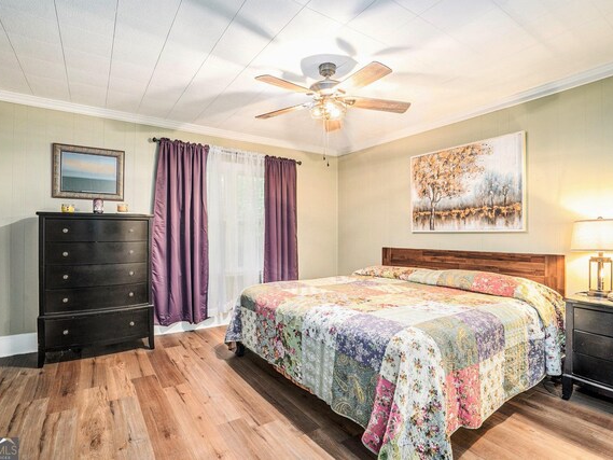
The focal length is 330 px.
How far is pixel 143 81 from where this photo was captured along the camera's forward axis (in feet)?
9.52

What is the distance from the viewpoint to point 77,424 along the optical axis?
205 cm

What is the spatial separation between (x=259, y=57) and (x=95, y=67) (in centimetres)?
137

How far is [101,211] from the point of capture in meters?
3.37

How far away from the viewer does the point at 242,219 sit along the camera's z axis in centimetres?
448

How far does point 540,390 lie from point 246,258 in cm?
335

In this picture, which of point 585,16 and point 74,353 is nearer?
point 585,16

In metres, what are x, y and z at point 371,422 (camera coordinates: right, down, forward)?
(0.33, 1.00, 1.72)

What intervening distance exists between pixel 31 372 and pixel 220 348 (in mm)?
1623

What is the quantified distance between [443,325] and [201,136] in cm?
361

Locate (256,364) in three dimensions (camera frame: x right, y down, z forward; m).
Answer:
(-0.46, 1.25, 3.05)

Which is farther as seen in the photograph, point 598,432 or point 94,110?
point 94,110

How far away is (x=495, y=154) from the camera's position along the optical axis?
3.44 meters

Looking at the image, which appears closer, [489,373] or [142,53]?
[489,373]

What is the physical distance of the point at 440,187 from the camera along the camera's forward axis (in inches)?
154

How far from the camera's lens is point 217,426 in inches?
81.8

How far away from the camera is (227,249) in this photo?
4360mm

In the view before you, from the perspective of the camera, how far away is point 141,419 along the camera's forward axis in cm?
213

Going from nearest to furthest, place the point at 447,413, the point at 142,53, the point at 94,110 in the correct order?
the point at 447,413 < the point at 142,53 < the point at 94,110

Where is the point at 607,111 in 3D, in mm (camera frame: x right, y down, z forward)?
(2426, -959, 2760)

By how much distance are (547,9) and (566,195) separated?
1.62 meters

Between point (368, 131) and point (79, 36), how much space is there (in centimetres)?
322

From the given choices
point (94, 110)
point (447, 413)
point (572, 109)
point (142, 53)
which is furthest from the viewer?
point (94, 110)
